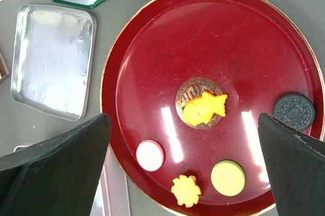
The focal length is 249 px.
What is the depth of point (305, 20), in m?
0.286
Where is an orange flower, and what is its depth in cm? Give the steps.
Position in the image: (186, 190)
Endpoints: (179, 175), (192, 206)
Span in pixels = sqrt((192 - 179)**2 + (206 - 175)**2) = 34 px
Actual span ~ 4.4 cm
Depth = focal length * actual span / span in pixels = 249 * 4.4 / 34 = 32.2 cm
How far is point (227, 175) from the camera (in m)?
0.318
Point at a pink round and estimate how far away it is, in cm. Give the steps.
Position in the image: (150, 155)
Endpoints: (149, 139), (149, 171)
Span in pixels = 171 - 139 = 32 px
Actual span ~ 4.7 cm
Depth = focal length * actual span / span in pixels = 249 * 4.7 / 32 = 36.6 cm
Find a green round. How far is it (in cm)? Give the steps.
Position in the image: (228, 177)
Endpoints: (228, 160), (228, 196)
Span in pixels = 196 - 160 = 36 px
Actual span ~ 4.7 cm
Depth = focal length * actual span / span in pixels = 249 * 4.7 / 36 = 32.5 cm
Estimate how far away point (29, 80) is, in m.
0.470
